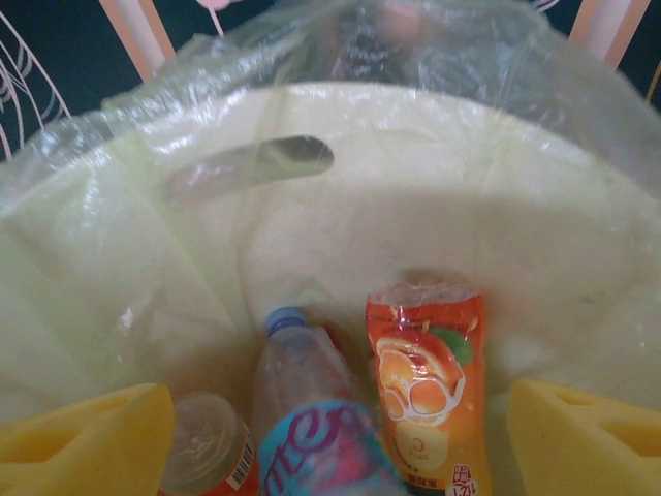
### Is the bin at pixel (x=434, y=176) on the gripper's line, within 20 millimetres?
Nope.

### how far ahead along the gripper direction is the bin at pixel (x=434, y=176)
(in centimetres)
Roughly 12.2 centimetres ahead of the tips.

